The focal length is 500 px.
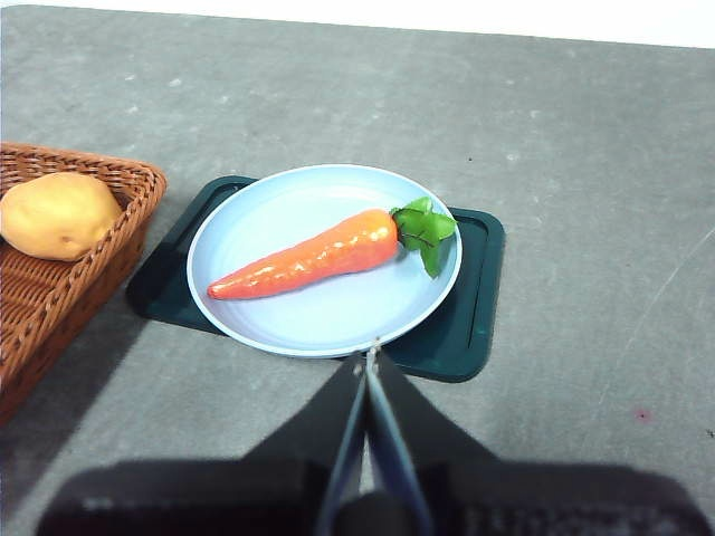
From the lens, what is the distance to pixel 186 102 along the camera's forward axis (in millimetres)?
575

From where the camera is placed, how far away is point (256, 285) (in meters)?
0.348

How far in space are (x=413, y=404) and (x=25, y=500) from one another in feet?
0.953

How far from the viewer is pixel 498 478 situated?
55 mm

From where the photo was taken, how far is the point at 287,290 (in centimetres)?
36.4

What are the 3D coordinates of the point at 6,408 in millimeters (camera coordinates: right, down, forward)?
(-212, 84, 297)

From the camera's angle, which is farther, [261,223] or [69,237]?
[261,223]

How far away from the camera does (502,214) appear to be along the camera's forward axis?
0.425 meters

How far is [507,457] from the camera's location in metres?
0.287

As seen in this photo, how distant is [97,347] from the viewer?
0.348m

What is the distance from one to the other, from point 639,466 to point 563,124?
0.348m

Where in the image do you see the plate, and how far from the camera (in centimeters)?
(269, 213), 41.2 centimeters

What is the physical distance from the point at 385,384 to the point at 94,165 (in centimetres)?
37.1

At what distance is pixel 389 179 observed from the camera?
41.8cm

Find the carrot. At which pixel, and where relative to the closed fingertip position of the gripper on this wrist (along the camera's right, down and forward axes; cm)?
[314,260], offset (-3.7, -3.4, 22.9)

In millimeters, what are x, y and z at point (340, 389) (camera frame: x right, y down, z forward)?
(-5, 25, 104)

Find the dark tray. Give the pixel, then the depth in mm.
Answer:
[469, 324], 344 mm

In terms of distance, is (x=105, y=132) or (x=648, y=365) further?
(x=105, y=132)

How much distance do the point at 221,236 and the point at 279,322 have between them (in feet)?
0.299

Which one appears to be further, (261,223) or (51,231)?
(261,223)
